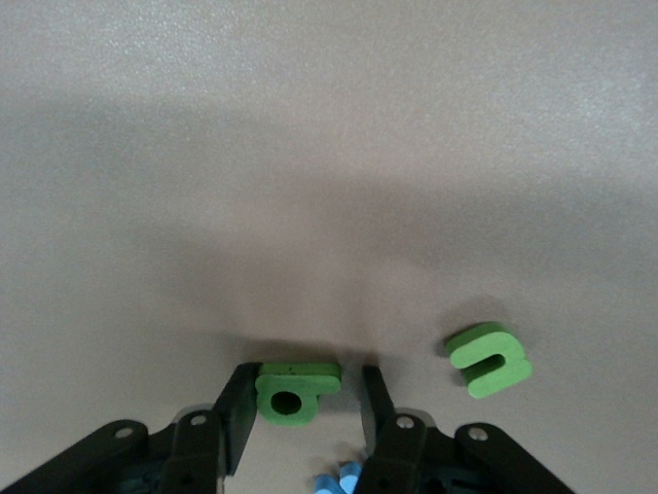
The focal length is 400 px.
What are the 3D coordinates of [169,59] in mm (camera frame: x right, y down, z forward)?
(-52, -61, 126)

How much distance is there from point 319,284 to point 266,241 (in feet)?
0.080

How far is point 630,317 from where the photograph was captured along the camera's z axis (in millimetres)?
141

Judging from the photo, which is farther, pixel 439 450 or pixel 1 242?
pixel 1 242

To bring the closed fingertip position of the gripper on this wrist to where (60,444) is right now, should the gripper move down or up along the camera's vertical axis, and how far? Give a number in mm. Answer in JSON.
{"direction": "down", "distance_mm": 22}

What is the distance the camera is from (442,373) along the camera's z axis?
15.2 cm

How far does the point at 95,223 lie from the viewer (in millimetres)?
143

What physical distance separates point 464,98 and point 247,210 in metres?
0.080

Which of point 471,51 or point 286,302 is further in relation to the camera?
point 286,302

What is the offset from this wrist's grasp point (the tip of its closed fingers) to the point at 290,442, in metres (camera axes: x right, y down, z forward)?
(-0.007, 0.017, 0.001)

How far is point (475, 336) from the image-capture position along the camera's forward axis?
141 millimetres

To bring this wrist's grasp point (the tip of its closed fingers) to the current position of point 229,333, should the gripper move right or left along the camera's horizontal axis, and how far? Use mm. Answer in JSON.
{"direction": "left", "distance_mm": 29}

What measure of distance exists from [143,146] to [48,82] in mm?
36

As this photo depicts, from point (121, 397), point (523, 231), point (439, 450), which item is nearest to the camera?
point (439, 450)

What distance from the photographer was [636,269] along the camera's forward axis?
136 mm

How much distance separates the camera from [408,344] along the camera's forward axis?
14.9 centimetres

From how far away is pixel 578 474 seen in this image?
0.529 ft

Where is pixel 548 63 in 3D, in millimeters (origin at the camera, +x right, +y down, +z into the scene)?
(66, -57, 120)

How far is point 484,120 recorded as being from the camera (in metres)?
0.126

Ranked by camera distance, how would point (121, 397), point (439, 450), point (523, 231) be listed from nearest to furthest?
point (439, 450), point (523, 231), point (121, 397)

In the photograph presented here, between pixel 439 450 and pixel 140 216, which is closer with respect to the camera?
pixel 439 450

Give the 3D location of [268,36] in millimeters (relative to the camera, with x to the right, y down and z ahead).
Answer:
(-20, -66, 122)

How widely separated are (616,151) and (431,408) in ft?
0.364

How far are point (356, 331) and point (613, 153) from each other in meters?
0.104

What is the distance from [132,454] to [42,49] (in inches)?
5.01

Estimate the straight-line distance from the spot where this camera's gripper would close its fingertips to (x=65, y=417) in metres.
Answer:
0.104

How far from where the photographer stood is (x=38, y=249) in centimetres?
14.7
